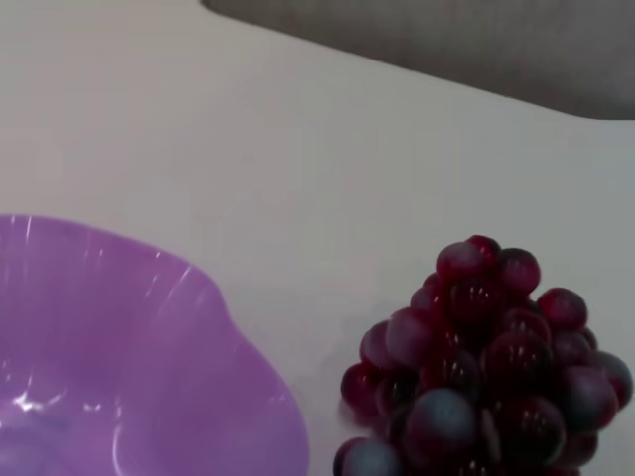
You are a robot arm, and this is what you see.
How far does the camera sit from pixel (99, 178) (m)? Roughly 0.35m from the viewpoint.
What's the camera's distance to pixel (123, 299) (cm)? Its depth is about 22cm.
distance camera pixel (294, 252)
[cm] I'd estimate 31cm.
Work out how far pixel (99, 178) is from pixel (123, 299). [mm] Approximately 147mm.
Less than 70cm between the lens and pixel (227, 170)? yep
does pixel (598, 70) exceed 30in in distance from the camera nope
